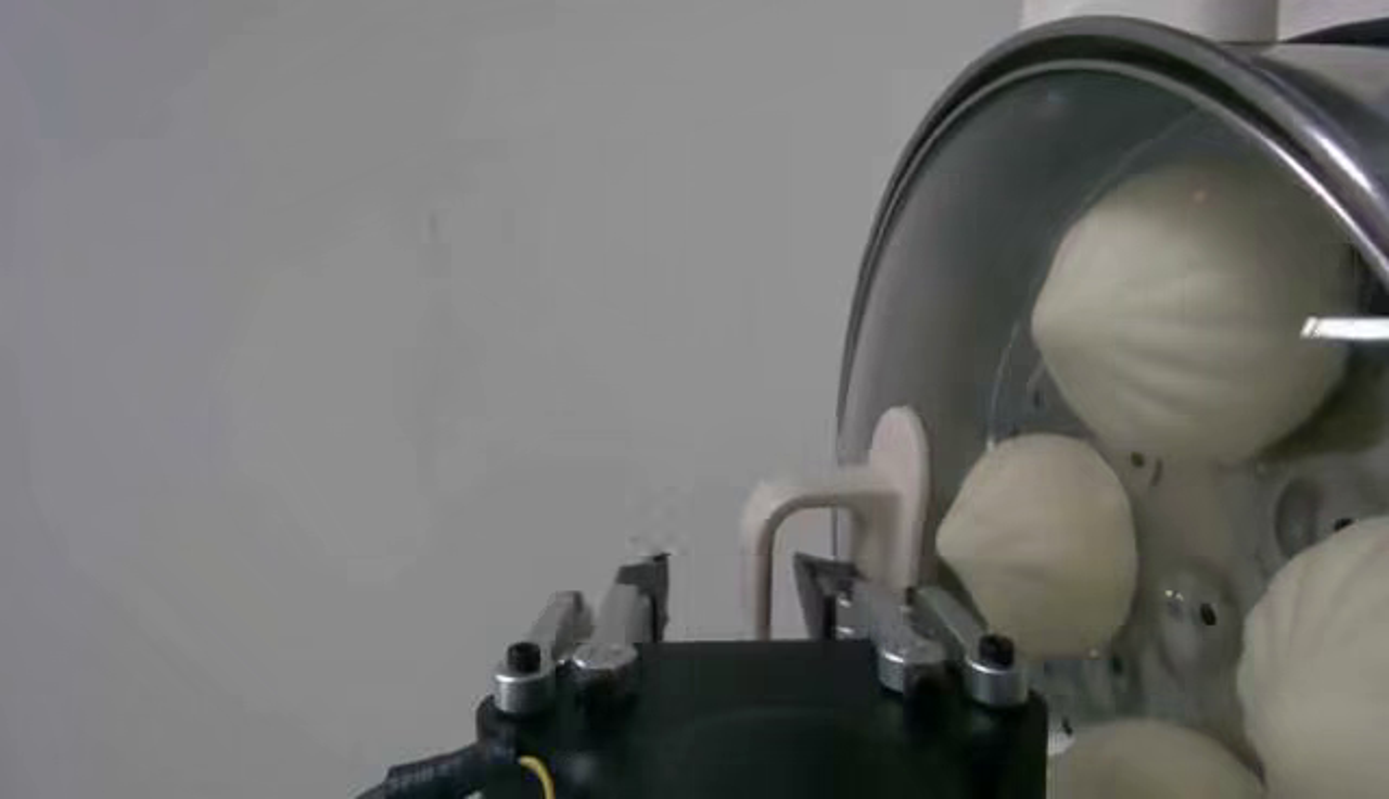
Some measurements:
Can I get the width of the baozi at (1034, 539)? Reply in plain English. I'd estimate 2.4 inches.
